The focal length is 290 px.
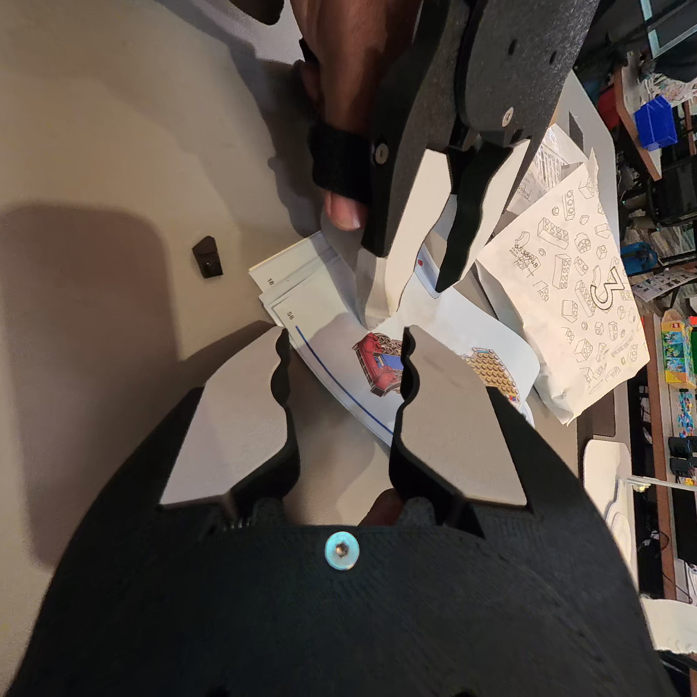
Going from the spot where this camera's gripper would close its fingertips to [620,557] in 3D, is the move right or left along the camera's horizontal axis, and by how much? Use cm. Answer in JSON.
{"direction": "right", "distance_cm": 5.0}

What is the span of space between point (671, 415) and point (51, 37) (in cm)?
191.1

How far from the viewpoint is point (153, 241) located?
0.393 ft

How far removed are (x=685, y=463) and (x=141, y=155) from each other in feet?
5.865

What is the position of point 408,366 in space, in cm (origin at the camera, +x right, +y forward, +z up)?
(2.1, 10.1, -0.6)

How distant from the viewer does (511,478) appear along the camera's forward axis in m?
0.065

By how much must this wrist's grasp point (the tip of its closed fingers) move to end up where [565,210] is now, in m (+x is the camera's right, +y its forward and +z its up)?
(0.179, 0.095, 0.105)

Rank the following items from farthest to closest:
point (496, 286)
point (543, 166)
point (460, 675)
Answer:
1. point (543, 166)
2. point (496, 286)
3. point (460, 675)

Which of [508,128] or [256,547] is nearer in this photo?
[256,547]

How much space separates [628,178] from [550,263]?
17.975 feet

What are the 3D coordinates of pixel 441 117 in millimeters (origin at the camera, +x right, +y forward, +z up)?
(30, 95, 75)

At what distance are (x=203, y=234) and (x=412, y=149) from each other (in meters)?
0.094

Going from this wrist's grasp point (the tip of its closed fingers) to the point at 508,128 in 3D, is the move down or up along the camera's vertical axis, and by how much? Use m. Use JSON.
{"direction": "up", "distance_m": 0.078}

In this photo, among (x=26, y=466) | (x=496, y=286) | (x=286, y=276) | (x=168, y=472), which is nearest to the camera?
(x=168, y=472)

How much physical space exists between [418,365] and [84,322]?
0.395 feet

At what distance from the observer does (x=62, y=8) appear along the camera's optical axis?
11.0 cm

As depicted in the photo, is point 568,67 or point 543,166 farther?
point 543,166

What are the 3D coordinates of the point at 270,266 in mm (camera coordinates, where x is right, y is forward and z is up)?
(-39, 146, 41)

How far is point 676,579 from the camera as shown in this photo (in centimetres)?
102.4

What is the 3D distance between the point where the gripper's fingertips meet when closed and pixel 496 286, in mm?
153

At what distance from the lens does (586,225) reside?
0.245 m

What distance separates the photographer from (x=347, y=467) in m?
0.161

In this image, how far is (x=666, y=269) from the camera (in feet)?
10.361

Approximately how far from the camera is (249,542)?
51mm

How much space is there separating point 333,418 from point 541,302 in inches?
7.48

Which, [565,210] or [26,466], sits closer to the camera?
[26,466]

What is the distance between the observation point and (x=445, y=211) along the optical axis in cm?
18.3
